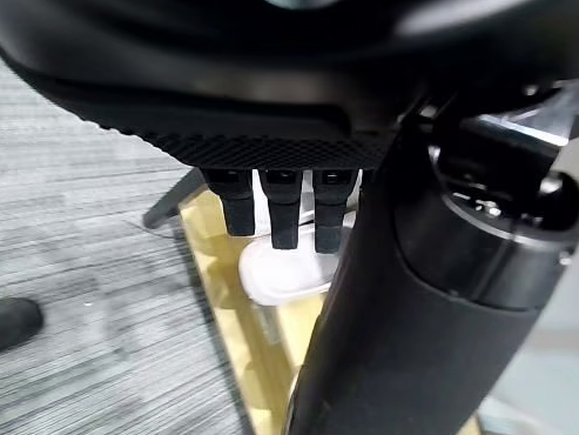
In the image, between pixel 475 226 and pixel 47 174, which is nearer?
pixel 475 226

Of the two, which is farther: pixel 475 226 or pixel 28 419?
pixel 28 419

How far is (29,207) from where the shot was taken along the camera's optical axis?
561mm

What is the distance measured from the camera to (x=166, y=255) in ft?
2.152

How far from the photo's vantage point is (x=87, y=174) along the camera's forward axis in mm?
608

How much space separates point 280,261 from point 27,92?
18.99 inches

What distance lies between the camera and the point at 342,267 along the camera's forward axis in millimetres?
62

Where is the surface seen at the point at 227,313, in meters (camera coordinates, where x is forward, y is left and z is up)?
(0.621, 0.107, -0.167)

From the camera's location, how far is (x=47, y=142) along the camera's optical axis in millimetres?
586

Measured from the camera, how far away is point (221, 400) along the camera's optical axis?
0.668m

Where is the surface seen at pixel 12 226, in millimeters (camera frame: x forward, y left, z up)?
(546, 396, -14)

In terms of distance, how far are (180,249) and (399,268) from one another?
26.04 inches

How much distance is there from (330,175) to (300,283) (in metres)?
0.299

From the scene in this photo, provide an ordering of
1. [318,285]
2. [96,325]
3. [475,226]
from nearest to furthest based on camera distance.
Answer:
[475,226]
[318,285]
[96,325]

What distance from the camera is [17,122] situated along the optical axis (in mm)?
568

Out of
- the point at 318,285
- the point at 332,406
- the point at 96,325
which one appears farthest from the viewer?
the point at 96,325

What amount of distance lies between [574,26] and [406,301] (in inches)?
1.51

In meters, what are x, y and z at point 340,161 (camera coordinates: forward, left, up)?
(0.081, -0.012, 0.013)

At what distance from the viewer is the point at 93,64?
4.9cm

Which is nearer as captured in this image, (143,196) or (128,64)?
(128,64)

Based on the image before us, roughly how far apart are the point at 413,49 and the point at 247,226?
144 millimetres

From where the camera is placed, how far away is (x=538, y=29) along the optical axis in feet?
0.129

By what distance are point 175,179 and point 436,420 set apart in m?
0.676
